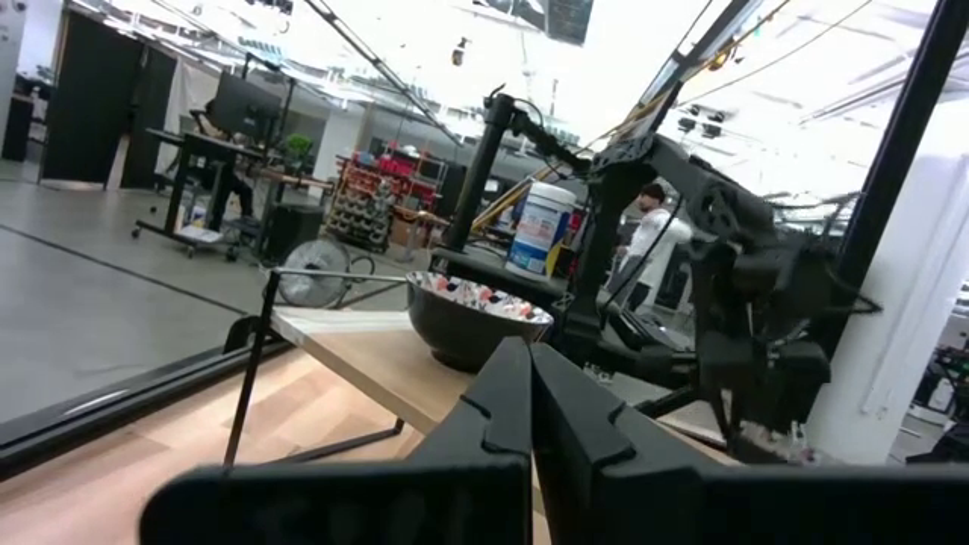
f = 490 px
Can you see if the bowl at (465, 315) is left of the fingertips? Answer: yes
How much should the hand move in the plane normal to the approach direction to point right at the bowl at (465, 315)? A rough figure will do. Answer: 1 inch left, 4 inches down.
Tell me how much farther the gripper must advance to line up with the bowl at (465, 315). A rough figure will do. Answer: Roughly 9 inches.
